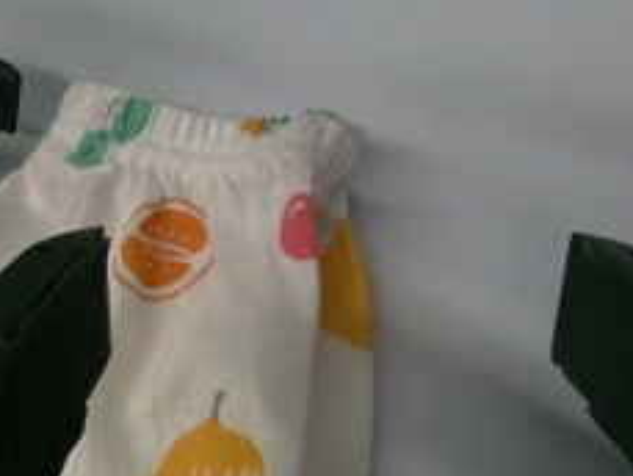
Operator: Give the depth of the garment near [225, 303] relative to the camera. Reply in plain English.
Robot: Measured from the camera, the garment near [225, 303] is 13.6 cm away.
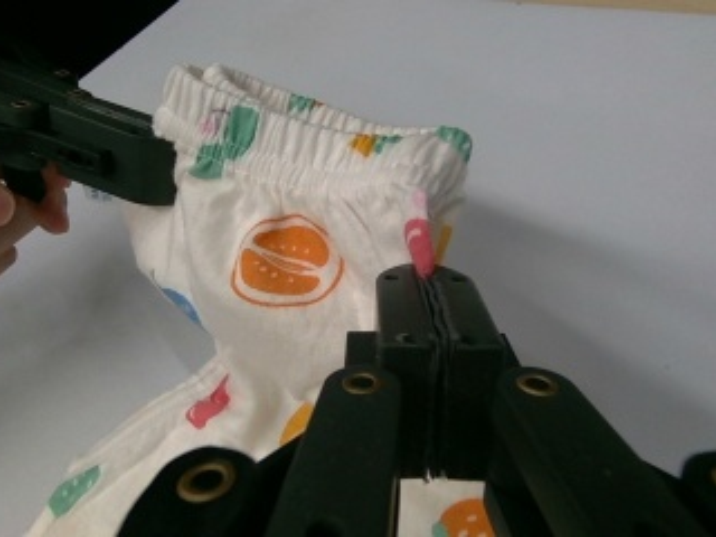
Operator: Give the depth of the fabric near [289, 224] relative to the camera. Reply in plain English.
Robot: Measured from the camera, the fabric near [289, 224] is 13.4 cm away.
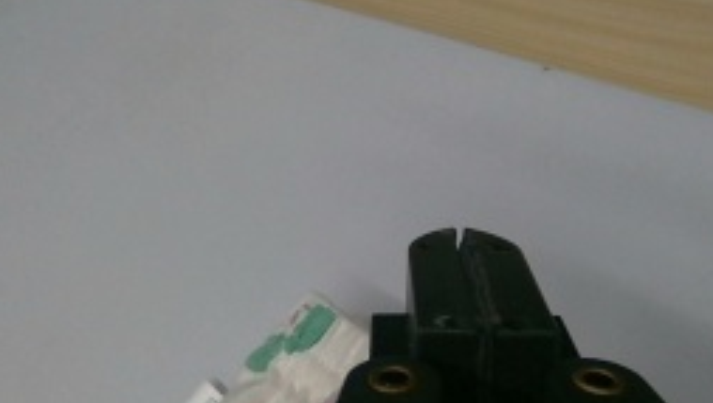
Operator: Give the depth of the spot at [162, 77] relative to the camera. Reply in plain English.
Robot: Measured from the camera, the spot at [162, 77] is 31.6 cm away.
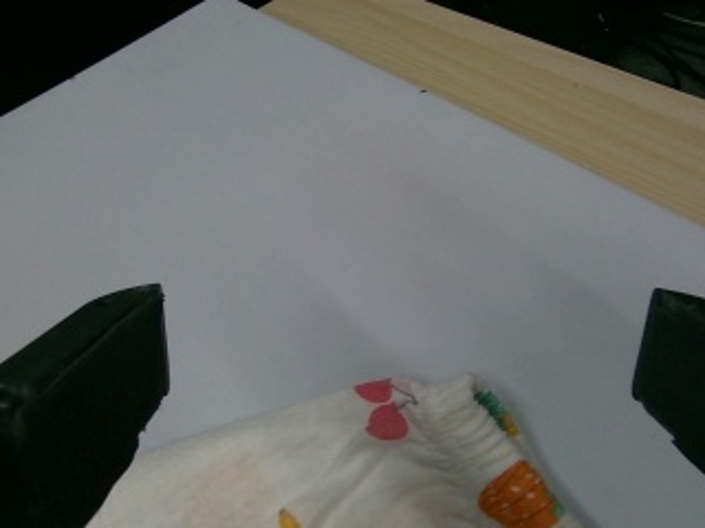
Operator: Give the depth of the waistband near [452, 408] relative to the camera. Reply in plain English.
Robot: Measured from the camera, the waistband near [452, 408] is 13.7 cm away.
